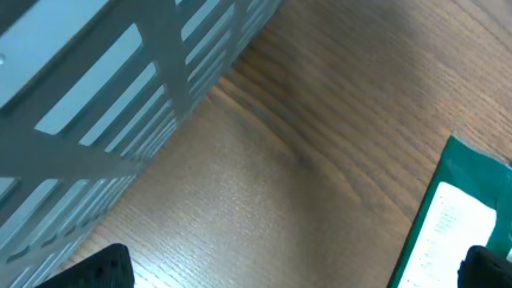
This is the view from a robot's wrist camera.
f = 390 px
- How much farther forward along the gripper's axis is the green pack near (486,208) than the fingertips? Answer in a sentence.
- The green pack near (486,208) lies ahead of the gripper tips, along the gripper axis, by 17.7cm.
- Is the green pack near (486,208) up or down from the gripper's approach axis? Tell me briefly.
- Move the gripper down.
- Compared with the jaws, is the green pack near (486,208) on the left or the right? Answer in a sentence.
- To reach the green pack near (486,208), the hand has to go right.
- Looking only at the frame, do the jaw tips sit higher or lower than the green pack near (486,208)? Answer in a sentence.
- The jaw tips are lower in the frame.
